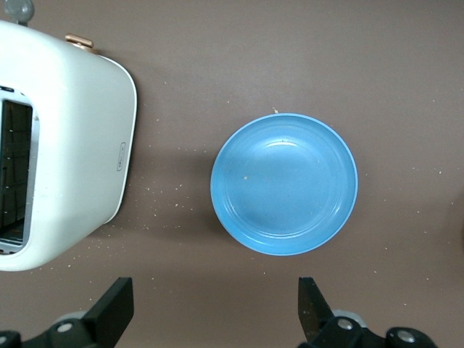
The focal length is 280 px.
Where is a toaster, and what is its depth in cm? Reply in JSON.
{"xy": [68, 98], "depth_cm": 23.4}
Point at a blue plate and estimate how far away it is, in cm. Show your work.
Position in the image: (284, 177)
Edge pixels: (232, 236), (335, 133)
Size in the image = sqrt((335 - 232)^2 + (236 - 133)^2) = 146 px
True size ≈ 19.7 cm
Depth = focal length * true size / size in the image = 280 * 19.7 / 146 = 37.8 cm
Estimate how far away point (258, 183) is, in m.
0.399
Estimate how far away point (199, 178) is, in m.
0.405
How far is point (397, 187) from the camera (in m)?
0.404
